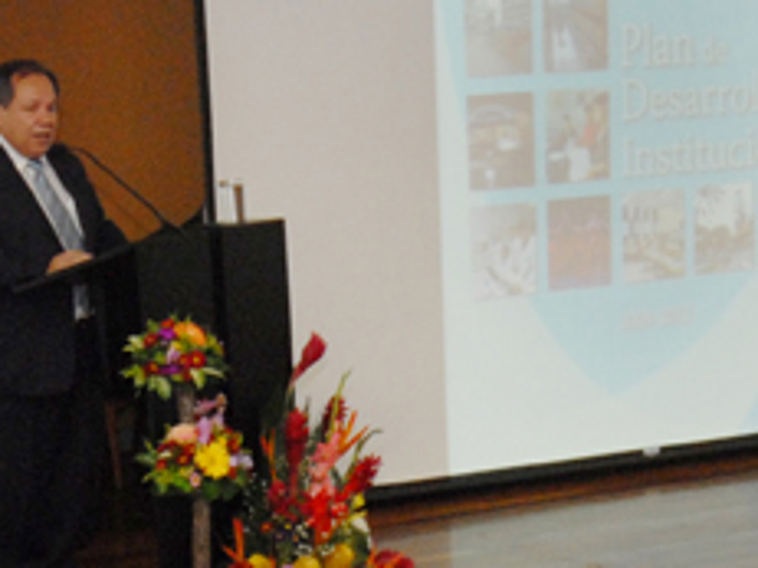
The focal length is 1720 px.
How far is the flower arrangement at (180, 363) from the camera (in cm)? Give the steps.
Endpoints: (122, 371), (227, 371)
Physical size: about 26.7 cm
Size in pixels = 227 - 122 = 105 px
Depth = focal length * physical size / size in pixels = 1720 * 26.7 / 105 = 437.4 cm
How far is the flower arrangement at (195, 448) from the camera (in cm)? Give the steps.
Endpoints: (149, 485), (242, 436)
Physical size: about 26.9 cm
Size in pixels = sqrt((242 - 149)^2 + (485 - 436)^2) = 105 px
Depth = focal length * physical size / size in pixels = 1720 * 26.9 / 105 = 440.6 cm
